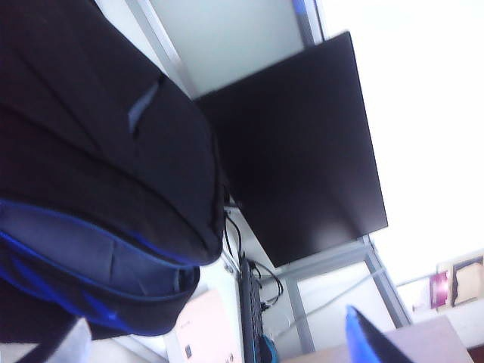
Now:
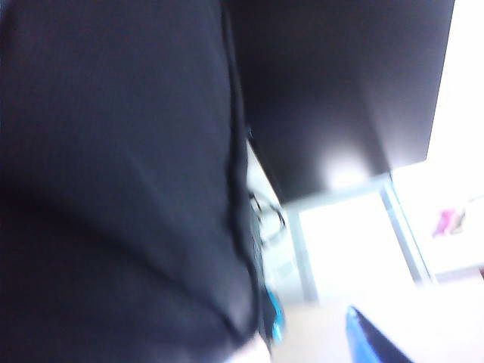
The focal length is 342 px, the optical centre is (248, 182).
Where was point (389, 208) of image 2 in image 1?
[373, 272]
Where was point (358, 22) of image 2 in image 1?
[306, 127]
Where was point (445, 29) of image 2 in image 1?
[367, 129]
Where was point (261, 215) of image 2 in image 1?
[261, 283]
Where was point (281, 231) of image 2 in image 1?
[280, 295]
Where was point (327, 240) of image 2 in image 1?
[322, 303]
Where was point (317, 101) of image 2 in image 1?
[289, 179]
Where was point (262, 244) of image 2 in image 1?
[262, 306]
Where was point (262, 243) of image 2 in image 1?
[262, 305]
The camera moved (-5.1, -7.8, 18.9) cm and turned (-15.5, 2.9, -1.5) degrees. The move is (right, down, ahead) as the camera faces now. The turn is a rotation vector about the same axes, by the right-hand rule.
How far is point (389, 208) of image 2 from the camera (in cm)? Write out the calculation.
Same point in image 1: (373, 272)
Lens distortion: small
Corrected for the turn = (373, 272) rotated by (15.5, -2.9, 1.5) degrees = (349, 180)
Disparity in x = 349 - 389 = -40 px
Pixels from centre = 349 - 248 = 101 px
Depth = (focal length · move right - pixels from centre · move ahead) / disparity = (342 · (-5.1) - 101 · 18.9) / (-40) = (-1744.2 - 1908.9) / (-40) = -3653.1 / (-40) = 91.3 cm
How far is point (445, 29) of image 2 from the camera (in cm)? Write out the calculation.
Same point in image 1: (367, 129)
Lens distortion: small
Corrected for the turn = (367, 129) rotated by (15.5, -2.9, 1.5) degrees = (359, 33)
Disparity in x = 359 - 445 = -86 px
Pixels from centre = 359 - 248 = 111 px
Depth = (focal length · move right - pixels from centre · move ahead) / disparity = (342 · (-5.1) - 111 · 18.9) / (-86) = (-1744.2 - 2097.9) / (-86) = -3842.1 / (-86) = 44.7 cm
